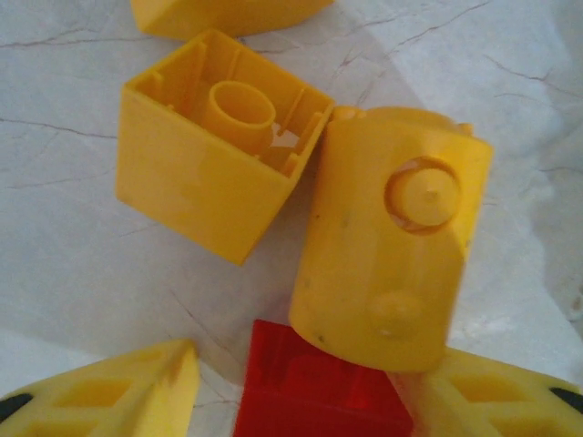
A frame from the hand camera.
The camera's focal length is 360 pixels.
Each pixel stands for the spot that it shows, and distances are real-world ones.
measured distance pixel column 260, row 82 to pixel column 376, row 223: 0.040 m
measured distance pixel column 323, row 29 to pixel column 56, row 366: 0.109 m
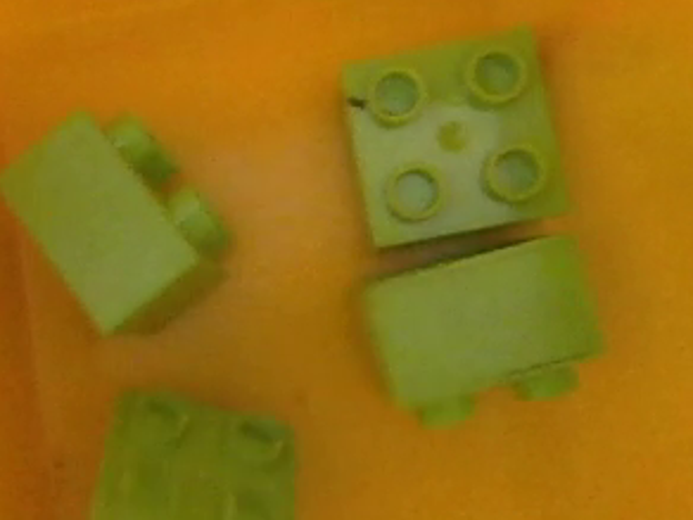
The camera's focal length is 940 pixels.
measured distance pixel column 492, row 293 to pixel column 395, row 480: 0.048 m
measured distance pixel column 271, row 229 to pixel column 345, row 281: 0.017 m
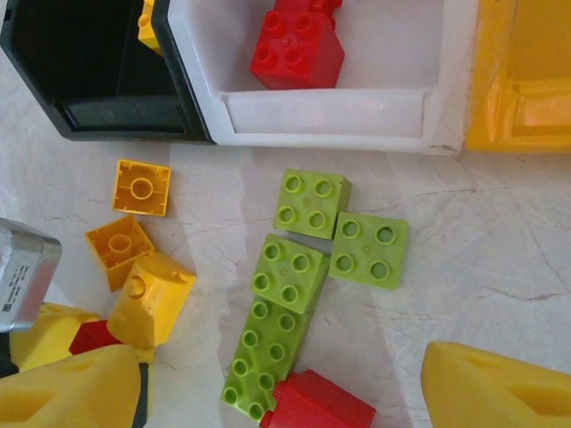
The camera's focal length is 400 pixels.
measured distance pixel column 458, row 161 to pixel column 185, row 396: 0.199 m
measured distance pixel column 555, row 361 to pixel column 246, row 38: 0.208 m
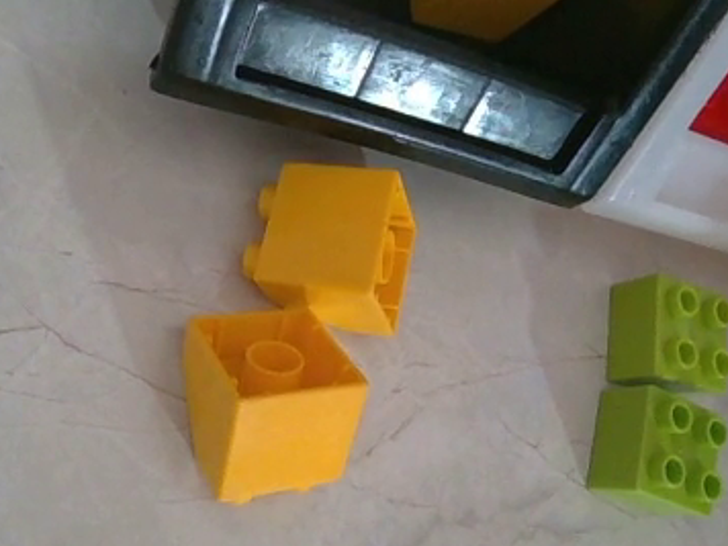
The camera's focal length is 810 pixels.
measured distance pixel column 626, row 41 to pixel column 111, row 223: 0.134 m
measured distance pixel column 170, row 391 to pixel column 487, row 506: 0.096 m
